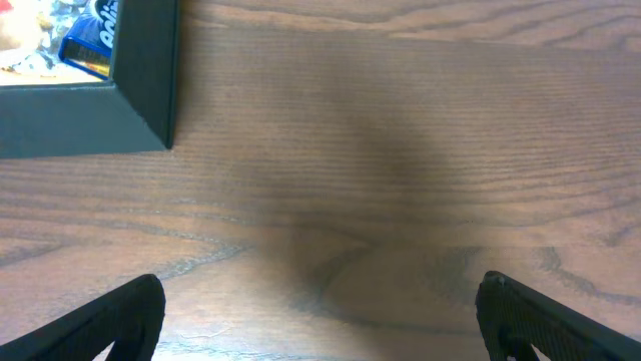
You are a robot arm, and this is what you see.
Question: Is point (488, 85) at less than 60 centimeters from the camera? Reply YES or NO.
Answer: YES

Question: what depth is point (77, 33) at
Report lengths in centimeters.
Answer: 18.1

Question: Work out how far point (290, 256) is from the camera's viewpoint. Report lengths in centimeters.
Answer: 21.2

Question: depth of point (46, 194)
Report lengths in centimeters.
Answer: 21.2

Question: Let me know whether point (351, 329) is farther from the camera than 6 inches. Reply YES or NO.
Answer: YES

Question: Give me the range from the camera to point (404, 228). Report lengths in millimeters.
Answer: 224

